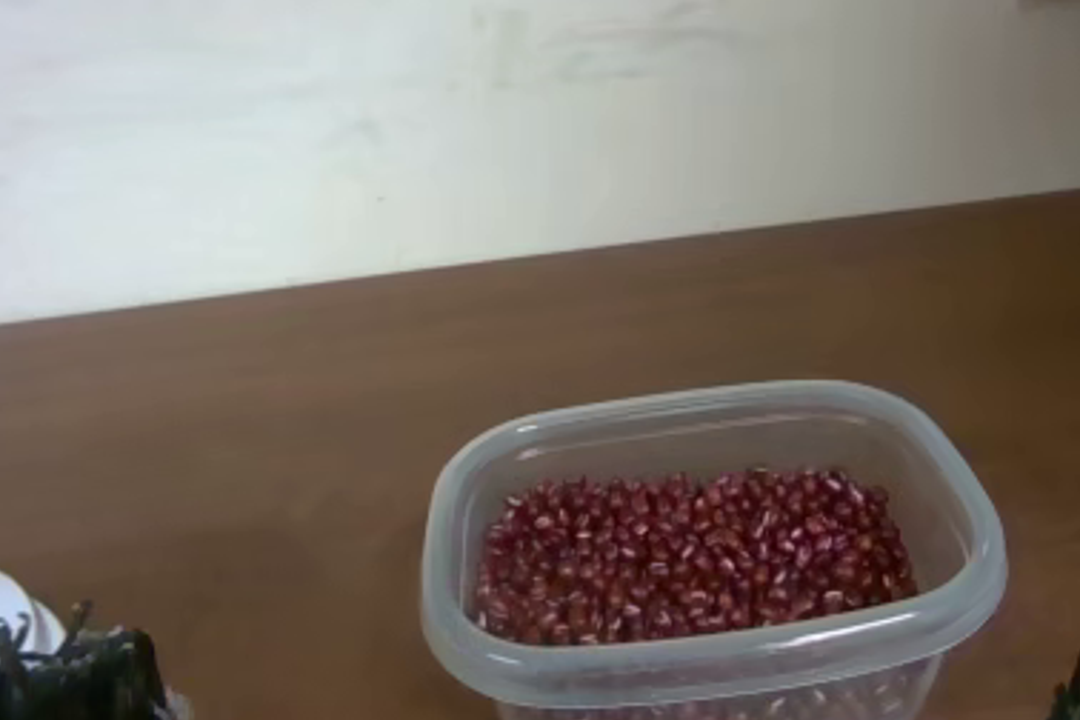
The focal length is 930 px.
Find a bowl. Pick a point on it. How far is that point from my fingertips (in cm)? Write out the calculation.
Where the fingertips would meet: pixel (618, 685), depth ≈ 9.5 cm
Bowl: pixel (612, 707), depth ≈ 22.4 cm
Ahead = object depth − fingertip depth = 22.4 − 9.5 = 12.9 cm
Right of the fingertips ≈ -0.2 cm
Down from the fingertips ≈ 5.3 cm
Distance = √(ahead² + right² + down²) = √(12.9² + (-0.2)² + 5.3²) = 13.9 cm
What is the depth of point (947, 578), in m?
0.266
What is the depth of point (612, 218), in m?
0.621
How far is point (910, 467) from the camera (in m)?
0.294
